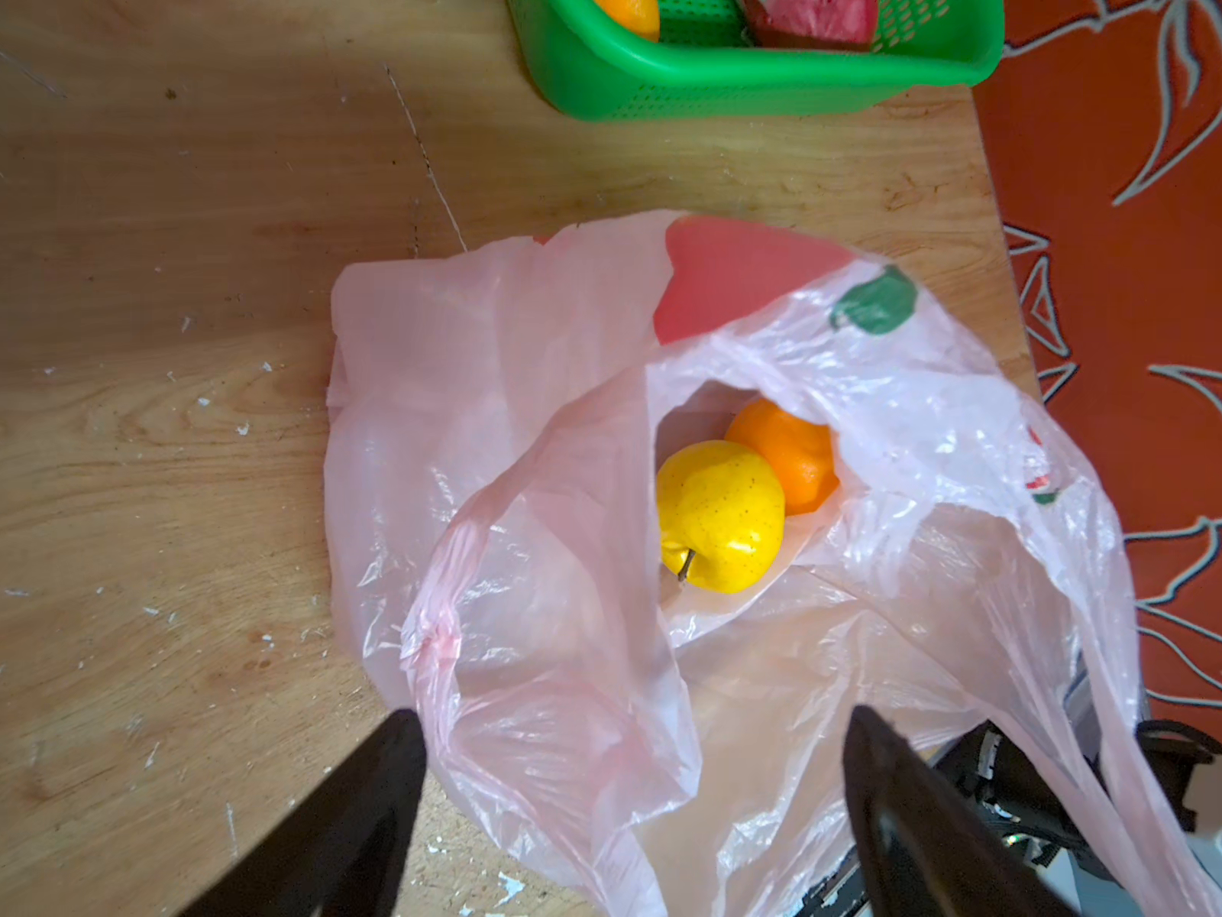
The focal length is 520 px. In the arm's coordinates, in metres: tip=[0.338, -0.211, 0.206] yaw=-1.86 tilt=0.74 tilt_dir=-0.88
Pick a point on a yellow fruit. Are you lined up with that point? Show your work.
Yellow fruit: pixel (718, 488)
Going straight down, the gripper lands at: (451, 595)
Gap right in the picture ≈ 0.116 m
Gap up in the picture ≈ 0.050 m
Picture right, in the arm's axes = (cos(yaw), sin(yaw)) = (cos(-1.86), sin(-1.86)) = (-0.285, -0.958)
Picture up, in the arm's axes = (-sin(yaw), cos(yaw)) = (0.958, -0.285)
Move = gap right · picture right + gap up · picture up = 0.116 · (-0.285, -0.958) + 0.050 · (0.958, -0.285) = (0.015, -0.125) m
Goal = tip + move = (0.338, -0.211) + (0.015, -0.125) = (0.353, -0.336) m
Length of the move = √(0.015² + (-0.125)²) = 0.126 m
Lined up (within 0.02 m)? 0.126 ≥ 0.02, so no
